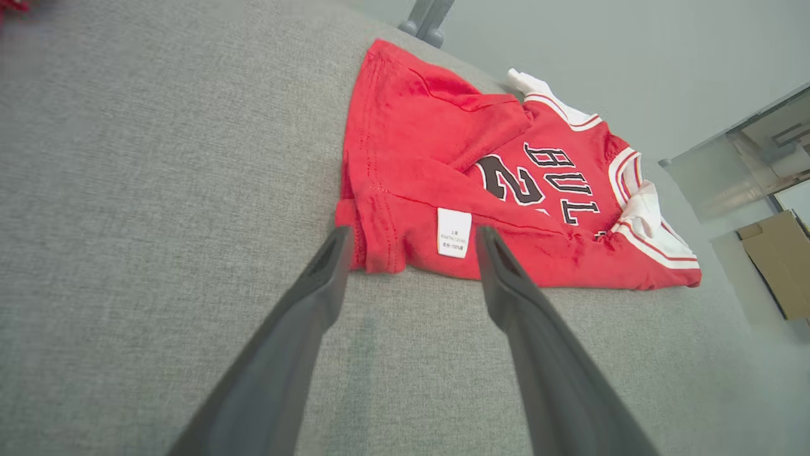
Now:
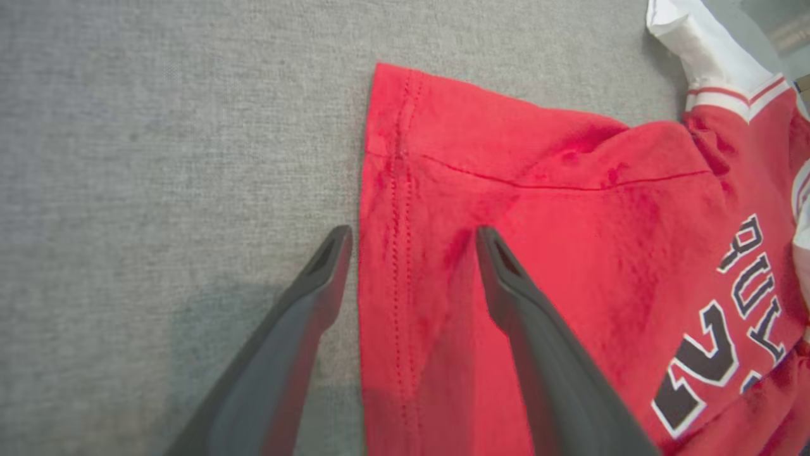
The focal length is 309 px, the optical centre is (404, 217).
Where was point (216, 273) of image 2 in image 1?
[311, 211]
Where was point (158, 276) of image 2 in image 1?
[286, 204]
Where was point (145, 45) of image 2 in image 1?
[298, 112]
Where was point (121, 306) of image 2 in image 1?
[268, 212]
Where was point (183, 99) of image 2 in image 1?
[311, 137]
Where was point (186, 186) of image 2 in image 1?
[306, 172]
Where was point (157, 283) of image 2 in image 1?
[285, 207]
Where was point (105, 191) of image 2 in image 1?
[272, 164]
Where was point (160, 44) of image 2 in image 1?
[304, 113]
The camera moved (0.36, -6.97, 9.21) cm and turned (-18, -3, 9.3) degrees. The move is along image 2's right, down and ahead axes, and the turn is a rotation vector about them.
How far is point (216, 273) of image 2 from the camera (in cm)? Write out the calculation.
Match in image 1: (311, 211)
Lens distortion: small
Corrected for the turn = (311, 211) rotated by (18, 3, -9.3) degrees = (316, 126)
Parallax in y = 126 − 273 = -147 px
Pixels from centre = 126 − 217 = -91 px
Depth = (focal length × move down − pixels from centre × move ahead) ÷ parallax = (309 × (-6.97) − (-91) × 9.21) ÷ (-147) = (-2153.73 − (-838.11)) ÷ (-147) = -1315.62 ÷ (-147) = 8.9 cm
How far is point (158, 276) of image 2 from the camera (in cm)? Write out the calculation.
Match in image 1: (286, 204)
Lens distortion: small
Corrected for the turn = (286, 204) rotated by (18, 3, -9.3) degrees = (290, 123)
Parallax in y = 123 − 276 = -153 px
Pixels from centre = 123 − 217 = -94 px
Depth = (focal length × move down − pixels from centre × move ahead) ÷ parallax = (309 × (-6.97) − (-94) × 9.21) ÷ (-153) = (-2153.73 − (-865.74)) ÷ (-153) = -1287.99 ÷ (-153) = 8.4 cm
